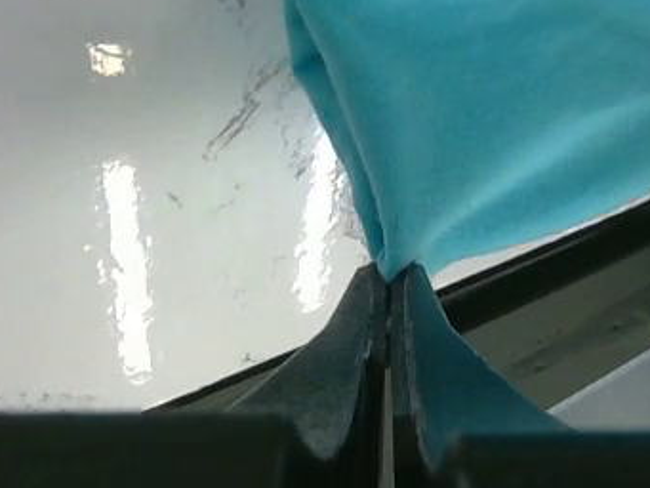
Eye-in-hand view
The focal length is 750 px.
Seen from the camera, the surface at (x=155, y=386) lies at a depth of 9.0 in.
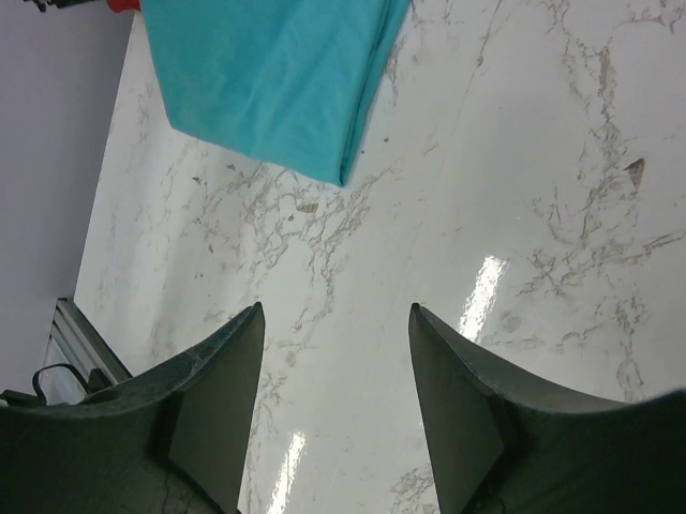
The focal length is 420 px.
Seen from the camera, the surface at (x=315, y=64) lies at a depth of 13.4 in.
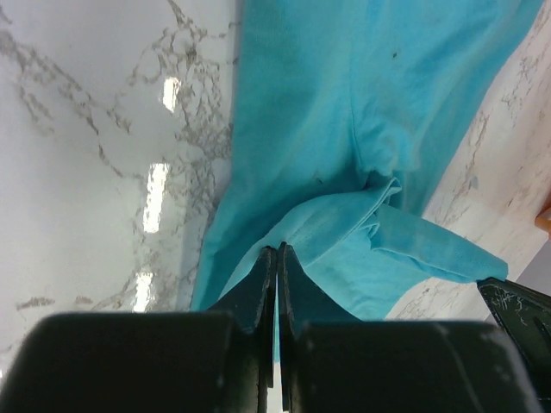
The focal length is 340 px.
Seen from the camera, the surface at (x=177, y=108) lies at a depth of 5.9 in.
